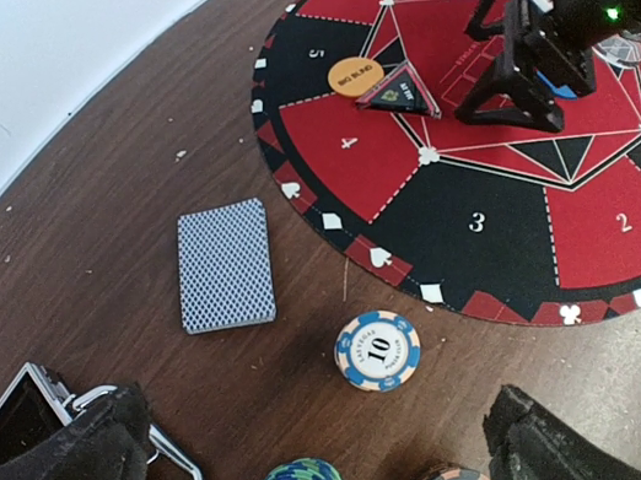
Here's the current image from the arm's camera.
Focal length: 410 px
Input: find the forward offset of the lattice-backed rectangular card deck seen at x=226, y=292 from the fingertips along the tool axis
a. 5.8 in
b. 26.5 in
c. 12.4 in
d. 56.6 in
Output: a. 5.8 in
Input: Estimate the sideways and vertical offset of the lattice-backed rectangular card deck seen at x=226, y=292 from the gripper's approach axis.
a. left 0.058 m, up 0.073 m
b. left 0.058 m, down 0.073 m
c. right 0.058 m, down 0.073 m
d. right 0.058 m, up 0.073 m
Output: b. left 0.058 m, down 0.073 m
